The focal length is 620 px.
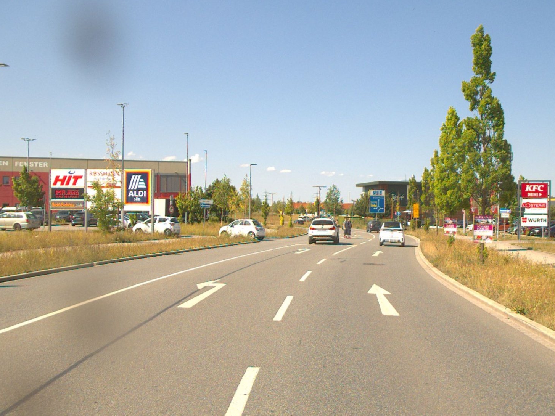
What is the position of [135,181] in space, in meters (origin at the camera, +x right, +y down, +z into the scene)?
(-9.90, -1.79, 43.98)

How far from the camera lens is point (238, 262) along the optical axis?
21227 mm

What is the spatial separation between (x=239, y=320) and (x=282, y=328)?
100 cm

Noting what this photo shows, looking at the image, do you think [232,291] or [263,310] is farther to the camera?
[232,291]

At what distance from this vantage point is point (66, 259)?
66.6 feet

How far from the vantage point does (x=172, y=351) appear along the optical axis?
7065 mm

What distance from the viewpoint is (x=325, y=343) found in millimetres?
7473

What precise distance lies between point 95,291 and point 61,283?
7.71 feet

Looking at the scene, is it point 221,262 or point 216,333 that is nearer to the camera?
point 216,333

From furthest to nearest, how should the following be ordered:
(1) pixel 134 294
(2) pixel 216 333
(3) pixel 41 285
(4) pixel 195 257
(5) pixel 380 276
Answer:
1. (4) pixel 195 257
2. (5) pixel 380 276
3. (3) pixel 41 285
4. (1) pixel 134 294
5. (2) pixel 216 333

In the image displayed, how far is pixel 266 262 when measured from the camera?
2125 cm

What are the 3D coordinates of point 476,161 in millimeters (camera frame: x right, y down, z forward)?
(6339, -1400, 19281)

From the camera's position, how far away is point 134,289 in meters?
13.1

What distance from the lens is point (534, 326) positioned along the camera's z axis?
8.70m

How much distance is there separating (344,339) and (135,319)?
3285 mm

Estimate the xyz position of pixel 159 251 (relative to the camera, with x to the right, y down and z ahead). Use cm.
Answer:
(-512, 181, 2715)

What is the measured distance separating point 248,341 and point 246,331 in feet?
2.40

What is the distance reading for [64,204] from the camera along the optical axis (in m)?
45.3

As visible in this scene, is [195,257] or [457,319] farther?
[195,257]

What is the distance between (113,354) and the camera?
6.97 m

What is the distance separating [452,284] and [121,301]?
26.5 feet

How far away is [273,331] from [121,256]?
16328mm

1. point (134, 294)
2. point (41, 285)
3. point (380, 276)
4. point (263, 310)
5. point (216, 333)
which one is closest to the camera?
point (216, 333)
